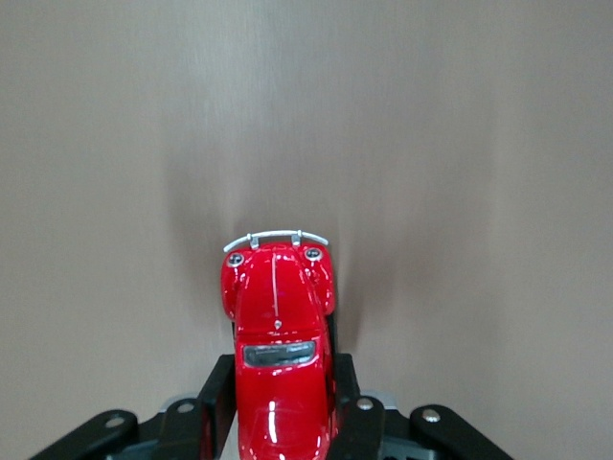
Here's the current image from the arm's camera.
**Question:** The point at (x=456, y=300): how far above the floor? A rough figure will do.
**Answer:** 0 cm

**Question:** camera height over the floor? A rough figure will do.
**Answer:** 16 cm

